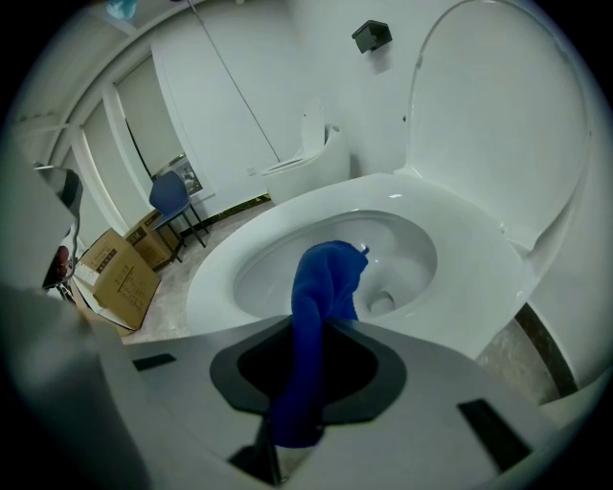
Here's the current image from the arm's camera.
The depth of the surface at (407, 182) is 24.4 cm.
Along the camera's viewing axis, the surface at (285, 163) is 102.6 cm out.
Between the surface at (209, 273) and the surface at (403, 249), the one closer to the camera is the surface at (209, 273).
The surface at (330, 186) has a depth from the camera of 31.1 cm.
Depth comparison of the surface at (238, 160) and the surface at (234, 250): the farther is the surface at (238, 160).
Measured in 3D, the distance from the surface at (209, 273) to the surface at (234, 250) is 5.7 cm.
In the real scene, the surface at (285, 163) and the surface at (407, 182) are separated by 101.5 cm, point to point.
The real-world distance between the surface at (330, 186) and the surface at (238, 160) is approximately 159.1 cm.
